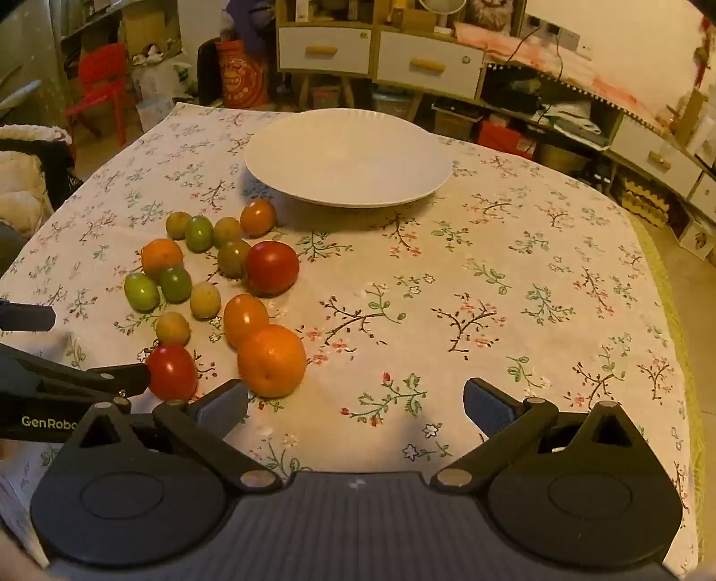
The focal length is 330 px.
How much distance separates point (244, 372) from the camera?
0.18 m

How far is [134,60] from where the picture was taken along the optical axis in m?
1.00

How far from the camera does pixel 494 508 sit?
4.5 centimetres

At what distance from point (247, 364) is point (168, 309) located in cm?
10.6

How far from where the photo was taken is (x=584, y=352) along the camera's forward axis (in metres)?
0.22

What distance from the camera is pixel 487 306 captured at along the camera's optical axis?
0.24 metres

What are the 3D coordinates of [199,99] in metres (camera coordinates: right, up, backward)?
(-0.707, 0.931, -1.179)

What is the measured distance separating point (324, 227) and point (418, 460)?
0.676 ft

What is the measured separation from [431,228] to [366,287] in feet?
0.32

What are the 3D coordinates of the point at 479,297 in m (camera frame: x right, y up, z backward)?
(0.097, 0.005, -0.249)

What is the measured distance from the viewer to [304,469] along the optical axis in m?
0.17

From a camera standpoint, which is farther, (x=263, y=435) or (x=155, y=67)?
(x=155, y=67)

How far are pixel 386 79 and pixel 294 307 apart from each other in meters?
1.11

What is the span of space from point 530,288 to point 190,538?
0.28 metres

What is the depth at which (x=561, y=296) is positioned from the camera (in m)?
0.25

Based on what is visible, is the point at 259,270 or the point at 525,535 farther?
the point at 259,270

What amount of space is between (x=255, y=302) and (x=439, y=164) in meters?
0.23

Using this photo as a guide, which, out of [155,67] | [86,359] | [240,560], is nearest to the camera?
[240,560]

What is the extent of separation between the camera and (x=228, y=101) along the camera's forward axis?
122.8 centimetres

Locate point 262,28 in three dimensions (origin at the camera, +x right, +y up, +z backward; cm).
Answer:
(-37.4, 111.0, -95.0)

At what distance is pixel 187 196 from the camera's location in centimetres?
31.9

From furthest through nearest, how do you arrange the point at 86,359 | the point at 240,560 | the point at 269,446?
the point at 86,359 → the point at 269,446 → the point at 240,560

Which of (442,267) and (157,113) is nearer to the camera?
(442,267)
